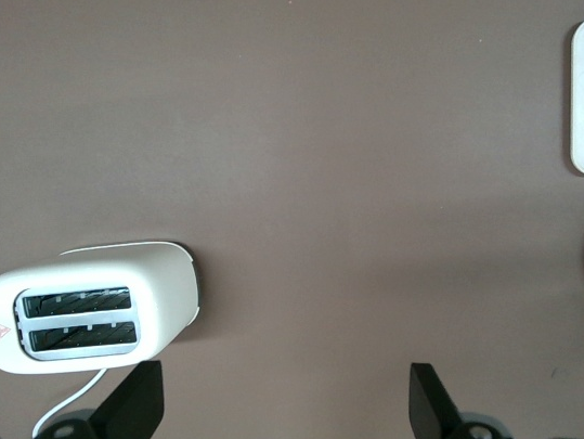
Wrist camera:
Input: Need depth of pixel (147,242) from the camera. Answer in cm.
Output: 64.8 cm.
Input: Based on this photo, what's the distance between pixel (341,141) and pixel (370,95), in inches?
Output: They're about 3.0 in apart.
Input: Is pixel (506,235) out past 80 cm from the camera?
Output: Nope
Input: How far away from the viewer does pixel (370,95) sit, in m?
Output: 0.609 m or so.
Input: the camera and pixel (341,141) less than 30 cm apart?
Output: Nope
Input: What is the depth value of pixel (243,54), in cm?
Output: Approximately 61.6 cm.
